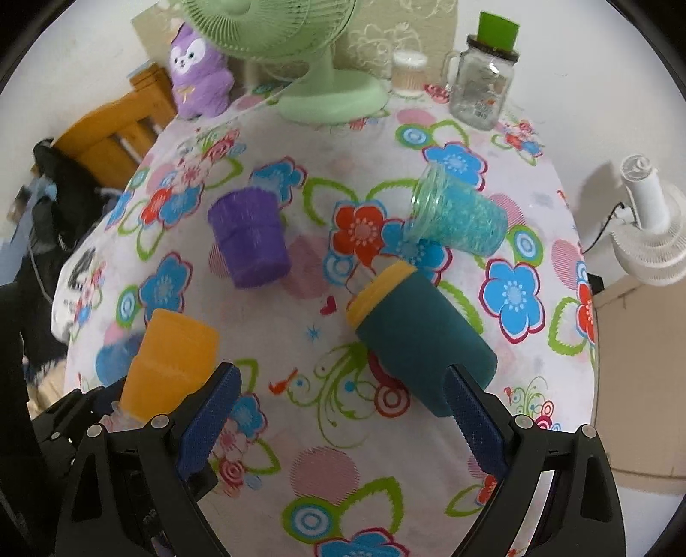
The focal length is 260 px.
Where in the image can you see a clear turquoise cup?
(458, 214)

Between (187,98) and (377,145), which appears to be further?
(187,98)

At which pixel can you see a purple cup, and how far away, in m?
(248,240), 0.196 m

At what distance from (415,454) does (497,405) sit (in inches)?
5.55

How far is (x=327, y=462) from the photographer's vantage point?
0.187 metres

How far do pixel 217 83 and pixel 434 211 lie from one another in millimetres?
428

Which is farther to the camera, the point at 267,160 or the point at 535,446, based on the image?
the point at 267,160

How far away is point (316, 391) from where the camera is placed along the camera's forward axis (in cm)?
20.8

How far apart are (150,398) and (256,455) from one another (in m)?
0.117

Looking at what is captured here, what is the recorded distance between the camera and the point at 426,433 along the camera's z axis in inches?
7.40

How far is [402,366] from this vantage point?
171mm

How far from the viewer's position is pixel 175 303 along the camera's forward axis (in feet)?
0.809

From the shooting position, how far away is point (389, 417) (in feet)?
0.642

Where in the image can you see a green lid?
(498, 31)

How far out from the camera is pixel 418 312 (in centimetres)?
16.6

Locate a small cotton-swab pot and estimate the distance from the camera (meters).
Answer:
(407, 73), 0.289 meters

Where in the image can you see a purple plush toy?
(201, 73)

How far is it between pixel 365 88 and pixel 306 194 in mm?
222

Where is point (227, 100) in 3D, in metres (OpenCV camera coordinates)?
(-0.208, -0.352, 0.355)

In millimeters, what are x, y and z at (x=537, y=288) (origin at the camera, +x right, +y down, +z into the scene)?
(201, -4, 217)

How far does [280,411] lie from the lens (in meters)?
0.204

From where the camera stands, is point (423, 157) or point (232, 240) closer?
point (232, 240)

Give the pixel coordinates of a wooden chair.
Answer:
[111, 133]
